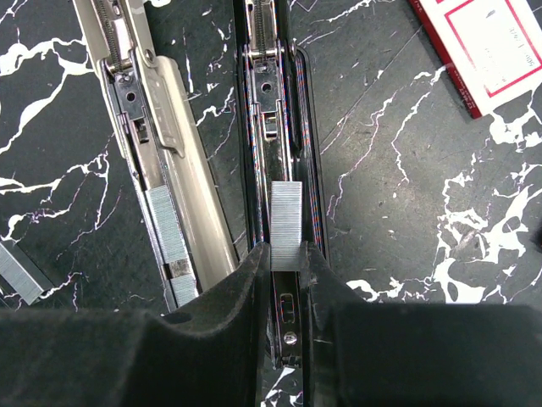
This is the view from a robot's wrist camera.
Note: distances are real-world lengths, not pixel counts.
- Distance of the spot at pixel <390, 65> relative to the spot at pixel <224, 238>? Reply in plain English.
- In the real scene, the spot at pixel <224, 238> and the spot at pixel <390, 65> are separated by 0.117 metres, point to point.
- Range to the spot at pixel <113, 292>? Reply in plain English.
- The z-distance from the camera to the spot at pixel <113, 292> is 0.206 metres.
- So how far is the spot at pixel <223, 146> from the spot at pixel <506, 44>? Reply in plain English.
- The real-world distance between the spot at pixel <223, 146> and the spot at pixel <506, 44> is approximately 0.139 metres.
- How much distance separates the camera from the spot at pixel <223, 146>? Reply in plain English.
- By my estimate, the spot at pixel <223, 146> is 0.190 metres from the camera.
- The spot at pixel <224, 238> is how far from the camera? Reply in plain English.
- Seen from the camera, the spot at pixel <224, 238> lies at a depth of 0.187 metres.
